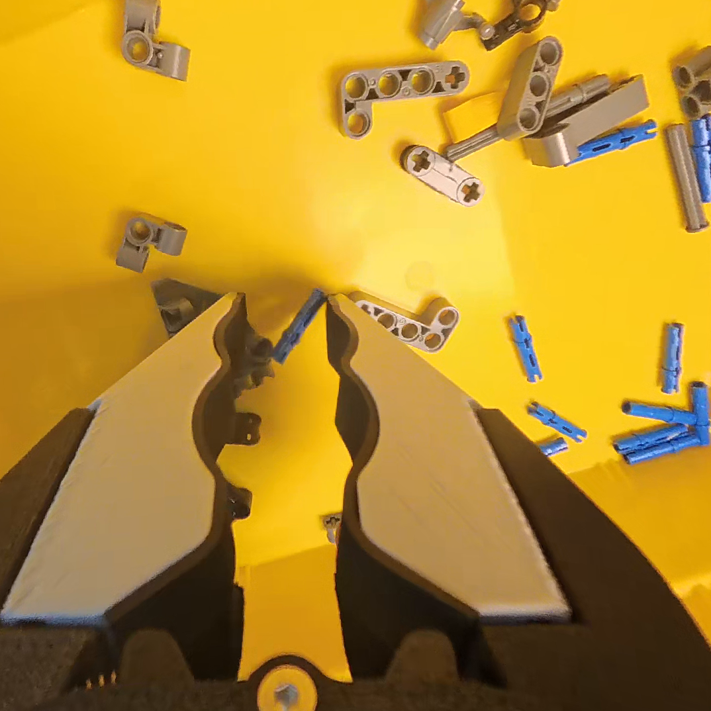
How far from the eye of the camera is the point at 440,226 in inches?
6.13

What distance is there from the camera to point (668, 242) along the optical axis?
171 mm

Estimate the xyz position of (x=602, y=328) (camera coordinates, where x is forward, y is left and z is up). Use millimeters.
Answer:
(180, -75, 10)

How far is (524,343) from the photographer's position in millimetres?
171

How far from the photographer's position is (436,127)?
144 mm

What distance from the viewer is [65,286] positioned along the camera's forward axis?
14.4 centimetres

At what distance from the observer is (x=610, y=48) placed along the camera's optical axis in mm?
144

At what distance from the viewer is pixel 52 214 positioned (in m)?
0.14

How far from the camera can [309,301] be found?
0.15m

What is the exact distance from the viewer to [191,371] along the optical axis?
100 mm
